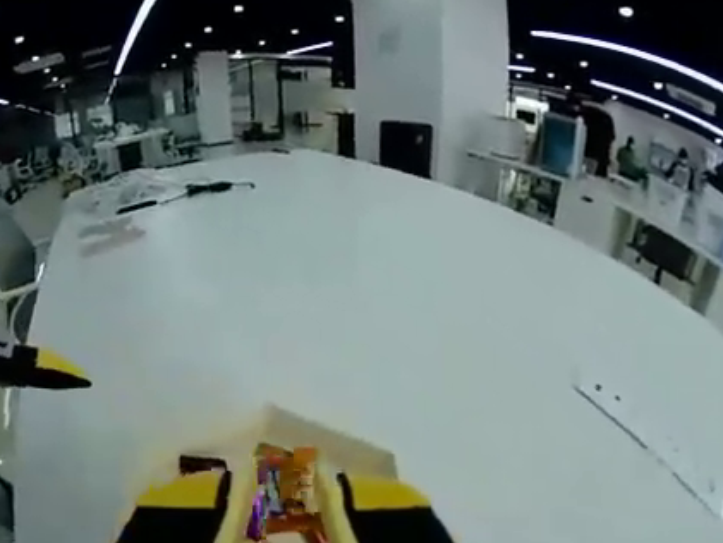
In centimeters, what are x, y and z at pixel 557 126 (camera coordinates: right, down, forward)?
(130.2, -95.2, 196.0)

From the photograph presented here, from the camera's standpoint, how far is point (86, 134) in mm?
4642

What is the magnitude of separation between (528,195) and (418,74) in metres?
1.546

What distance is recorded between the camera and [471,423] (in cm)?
31.8

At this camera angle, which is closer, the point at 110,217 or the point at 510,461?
the point at 510,461

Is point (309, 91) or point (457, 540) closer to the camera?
point (457, 540)

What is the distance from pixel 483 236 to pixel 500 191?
8.849ft

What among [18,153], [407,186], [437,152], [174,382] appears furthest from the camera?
[18,153]

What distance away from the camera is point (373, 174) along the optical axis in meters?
1.275

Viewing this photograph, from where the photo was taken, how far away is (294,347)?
0.396 meters

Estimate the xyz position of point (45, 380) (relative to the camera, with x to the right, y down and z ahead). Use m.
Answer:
(-0.230, 0.076, 0.181)

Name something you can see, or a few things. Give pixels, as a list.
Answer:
- orange-wrapped candy (287, 480)

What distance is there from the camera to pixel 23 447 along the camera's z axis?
199 millimetres

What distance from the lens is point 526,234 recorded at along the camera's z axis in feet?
2.773

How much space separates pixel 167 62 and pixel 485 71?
5388mm

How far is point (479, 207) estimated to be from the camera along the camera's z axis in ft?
3.341

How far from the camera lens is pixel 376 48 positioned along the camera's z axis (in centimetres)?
278.1

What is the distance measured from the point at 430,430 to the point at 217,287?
361mm
